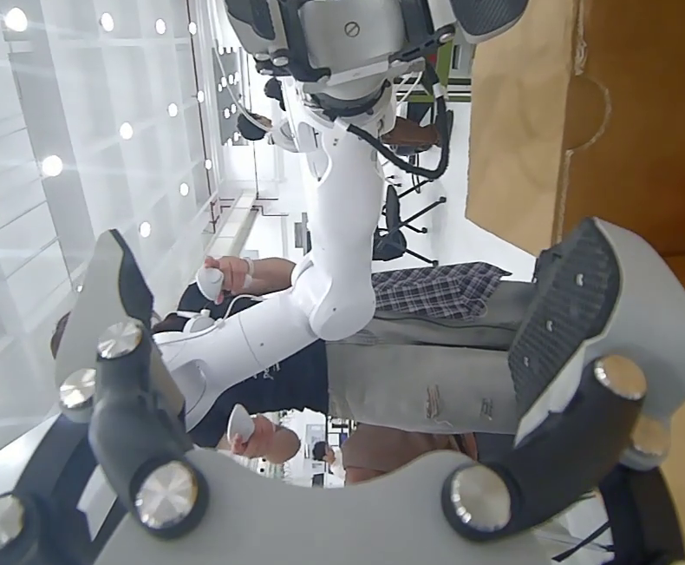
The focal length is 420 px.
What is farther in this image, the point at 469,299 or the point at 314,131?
the point at 469,299

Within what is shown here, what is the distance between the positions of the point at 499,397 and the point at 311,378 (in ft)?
1.265

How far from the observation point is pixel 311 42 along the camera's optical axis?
0.213m

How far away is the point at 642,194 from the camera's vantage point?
28.0 cm

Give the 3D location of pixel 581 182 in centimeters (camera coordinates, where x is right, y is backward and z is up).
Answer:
(16.5, -27.6, 6.8)

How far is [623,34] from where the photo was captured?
236mm

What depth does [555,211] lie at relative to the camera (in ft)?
0.950

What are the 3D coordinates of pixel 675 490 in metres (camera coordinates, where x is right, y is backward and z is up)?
(0.157, -0.201, -0.099)

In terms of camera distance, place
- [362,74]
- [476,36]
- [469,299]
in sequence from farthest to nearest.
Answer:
[469,299]
[362,74]
[476,36]

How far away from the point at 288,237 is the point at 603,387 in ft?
24.521

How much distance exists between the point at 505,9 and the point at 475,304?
2.769ft

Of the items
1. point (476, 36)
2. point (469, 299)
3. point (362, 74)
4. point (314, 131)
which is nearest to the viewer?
point (476, 36)

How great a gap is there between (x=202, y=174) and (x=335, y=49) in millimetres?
8656

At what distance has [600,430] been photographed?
6.6cm

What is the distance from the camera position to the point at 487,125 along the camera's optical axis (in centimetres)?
34.5

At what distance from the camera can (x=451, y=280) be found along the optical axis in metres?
0.991

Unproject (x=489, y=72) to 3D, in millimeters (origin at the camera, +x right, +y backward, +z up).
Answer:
(124, -328, 177)

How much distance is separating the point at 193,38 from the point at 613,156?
8962 millimetres

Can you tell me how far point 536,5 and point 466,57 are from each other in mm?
1796

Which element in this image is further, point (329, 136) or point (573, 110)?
point (329, 136)

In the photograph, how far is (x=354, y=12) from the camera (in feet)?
0.684

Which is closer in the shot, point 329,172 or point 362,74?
point 362,74

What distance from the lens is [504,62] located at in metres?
0.307
